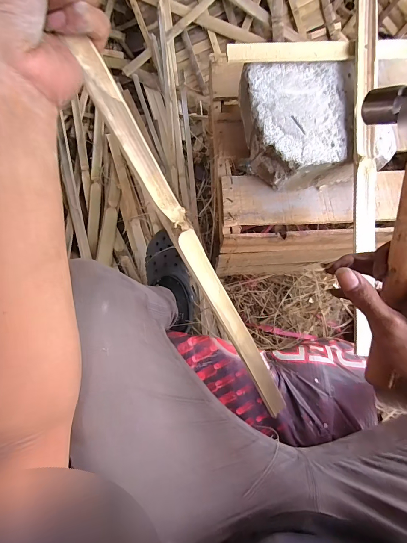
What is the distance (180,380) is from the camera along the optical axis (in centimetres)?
32.9

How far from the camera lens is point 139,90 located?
84.2cm

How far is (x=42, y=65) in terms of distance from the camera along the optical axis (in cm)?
16.1

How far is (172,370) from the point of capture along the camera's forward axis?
12.64 inches

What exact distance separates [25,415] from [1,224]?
12.9 cm

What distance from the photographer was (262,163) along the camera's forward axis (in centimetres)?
45.2

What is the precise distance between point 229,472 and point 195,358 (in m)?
0.189

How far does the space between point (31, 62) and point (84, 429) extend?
0.916 ft

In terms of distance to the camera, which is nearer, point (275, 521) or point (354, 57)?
point (275, 521)

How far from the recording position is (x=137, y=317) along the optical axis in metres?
0.301

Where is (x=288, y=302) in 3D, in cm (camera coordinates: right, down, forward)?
(22.6, 8.2, 78.0)

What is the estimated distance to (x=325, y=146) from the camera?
1.356 feet

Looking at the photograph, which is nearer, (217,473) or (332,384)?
(217,473)

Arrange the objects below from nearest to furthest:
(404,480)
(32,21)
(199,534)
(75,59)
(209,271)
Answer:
(32,21), (75,59), (209,271), (199,534), (404,480)

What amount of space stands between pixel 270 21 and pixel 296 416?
96.3 cm

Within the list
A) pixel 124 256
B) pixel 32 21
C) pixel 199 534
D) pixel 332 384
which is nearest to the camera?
pixel 32 21

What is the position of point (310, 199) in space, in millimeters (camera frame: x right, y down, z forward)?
(180, -121, 492)

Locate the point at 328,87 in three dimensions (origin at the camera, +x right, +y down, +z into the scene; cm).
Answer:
(18.4, -27.0, 42.8)

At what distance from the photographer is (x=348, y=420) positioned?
506 millimetres

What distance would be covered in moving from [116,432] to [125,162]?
72.1 cm

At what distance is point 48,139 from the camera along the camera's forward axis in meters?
0.181

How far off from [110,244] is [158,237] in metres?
0.145
